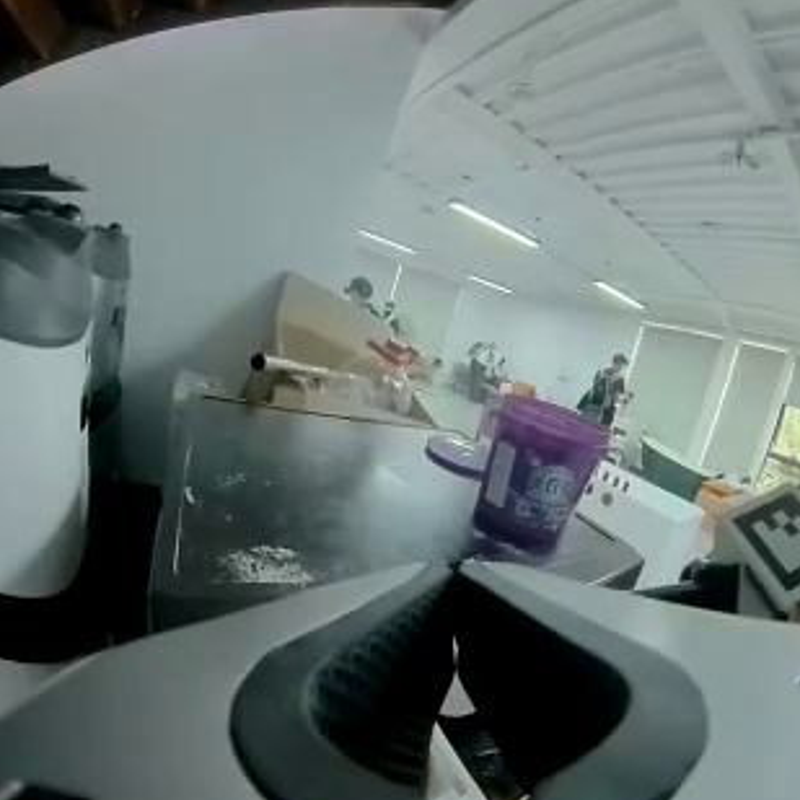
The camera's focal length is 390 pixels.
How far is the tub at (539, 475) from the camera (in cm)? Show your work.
Real size ≈ 13.0 cm
Opposite edges: (488, 455), (581, 493)
Size in the image = √((581 − 488)² + (493 − 455)²) = 100 px
Depth = focal length × real size ÷ size in the image = 390 × 13.0 ÷ 100 = 50.7 cm
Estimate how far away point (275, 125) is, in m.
1.284
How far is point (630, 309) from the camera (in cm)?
531.5
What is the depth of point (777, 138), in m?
1.322
